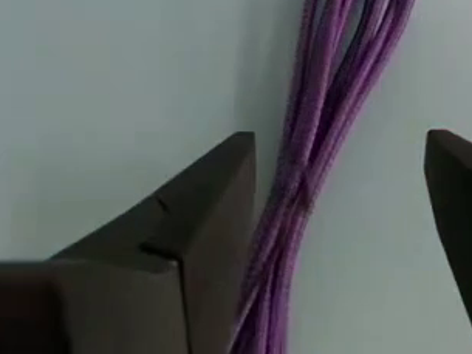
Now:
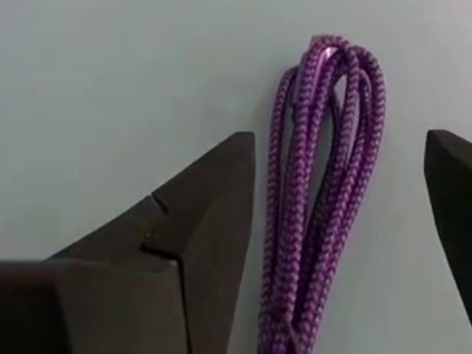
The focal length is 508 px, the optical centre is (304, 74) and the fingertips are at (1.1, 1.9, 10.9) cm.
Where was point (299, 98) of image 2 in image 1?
out of view
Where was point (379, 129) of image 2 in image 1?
[410, 6]
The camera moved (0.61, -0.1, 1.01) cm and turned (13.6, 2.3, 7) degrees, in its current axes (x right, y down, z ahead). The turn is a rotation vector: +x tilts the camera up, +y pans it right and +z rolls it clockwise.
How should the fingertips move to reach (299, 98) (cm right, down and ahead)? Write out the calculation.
Match in image 1: out of view, so can't triangulate
Depth ~ 13.1 cm
Right of the camera = (x - centre x) * depth / focal length = (299 - 304) * 13.1 / 508 = -0.1 cm
Down from the camera = (y - centre y) * depth / focal length = (98 - 74) * 13.1 / 508 = 0.6 cm
From the fingertips = (right, down, depth) - fingertips = (-0.1, 0.6, 13.1) - (1.1, 1.9, 10.9) = (-1.2, -1.3, 2.2) cm
Between the fingers? no
